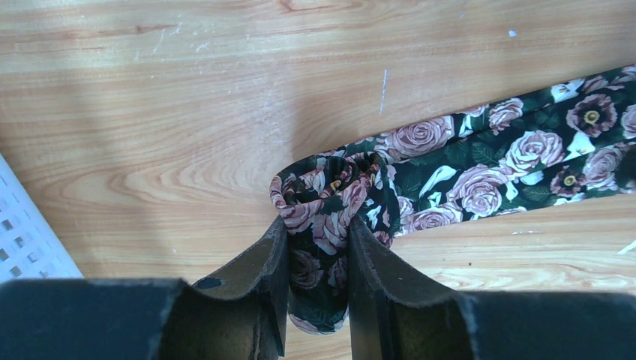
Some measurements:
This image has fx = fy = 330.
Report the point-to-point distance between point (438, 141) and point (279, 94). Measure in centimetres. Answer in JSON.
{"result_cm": 9}
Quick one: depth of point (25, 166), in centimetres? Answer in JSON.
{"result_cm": 19}
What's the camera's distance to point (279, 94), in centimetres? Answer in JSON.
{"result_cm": 18}
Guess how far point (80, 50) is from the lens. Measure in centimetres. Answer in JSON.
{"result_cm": 17}
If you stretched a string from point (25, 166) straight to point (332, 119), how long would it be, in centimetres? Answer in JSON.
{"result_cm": 18}
